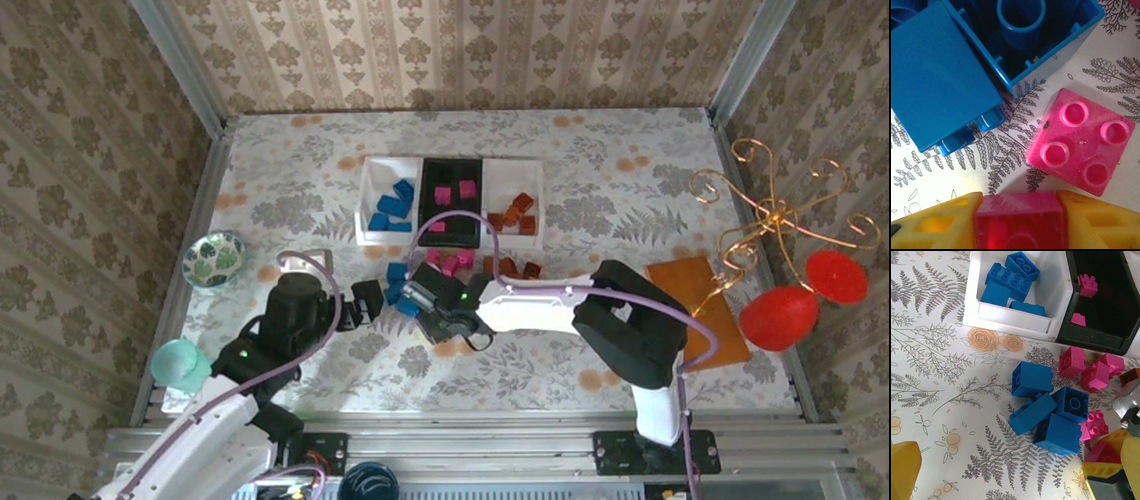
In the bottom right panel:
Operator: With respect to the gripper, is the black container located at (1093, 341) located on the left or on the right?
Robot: Right for the black container located at (1093, 341).
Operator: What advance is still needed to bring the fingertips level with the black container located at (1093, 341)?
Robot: Roughly 20.8cm ahead of the tips.
